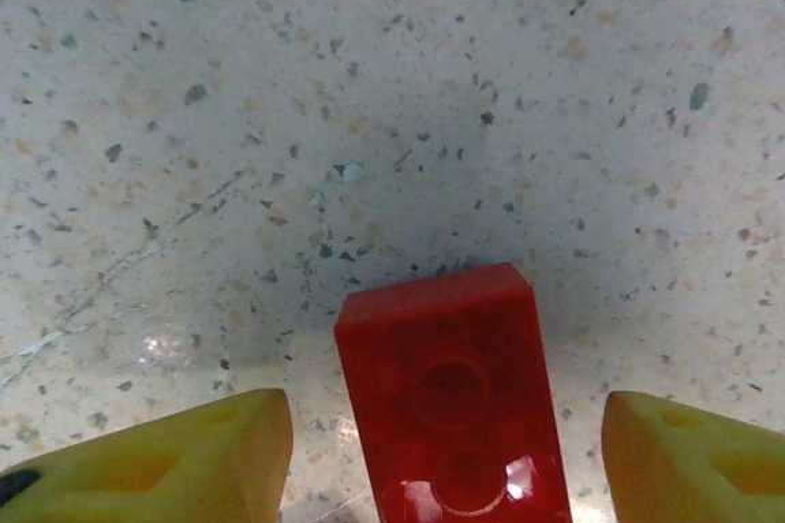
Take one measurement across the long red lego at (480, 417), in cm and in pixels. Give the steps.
True span ≈ 3.1 cm
Opposite edges: (361, 438), (551, 406)
Apparent span = √((551 - 361)² + (438 - 406)²) = 193 px
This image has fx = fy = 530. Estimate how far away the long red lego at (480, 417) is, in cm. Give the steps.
Depth = focal length × true span / apparent span = 530 × 3.1 / 193 = 8.5 cm
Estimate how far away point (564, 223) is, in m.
0.104
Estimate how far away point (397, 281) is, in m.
0.104
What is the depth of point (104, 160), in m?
0.098
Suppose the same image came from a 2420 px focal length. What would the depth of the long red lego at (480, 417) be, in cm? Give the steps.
Depth = focal length × true span / apparent span = 2420 × 3.1 / 193 = 38.9 cm
